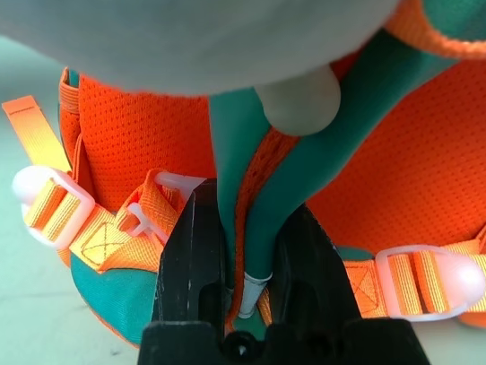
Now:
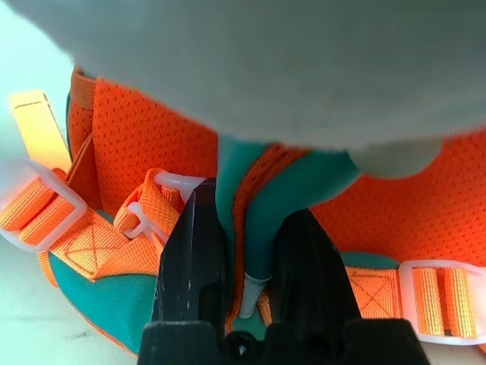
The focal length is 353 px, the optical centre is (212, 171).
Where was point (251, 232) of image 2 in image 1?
on the gripper
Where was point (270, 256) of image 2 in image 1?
on the gripper
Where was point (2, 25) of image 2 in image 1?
out of view
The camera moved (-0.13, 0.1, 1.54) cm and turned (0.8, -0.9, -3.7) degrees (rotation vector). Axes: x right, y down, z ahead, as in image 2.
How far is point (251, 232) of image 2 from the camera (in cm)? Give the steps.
Match in image 1: it moves with the camera, so can't triangulate
Depth by eye ≈ 9.2 cm
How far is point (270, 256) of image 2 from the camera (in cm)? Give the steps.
Match in image 1: it moves with the camera, so can't triangulate
Depth by eye ≈ 9.6 cm
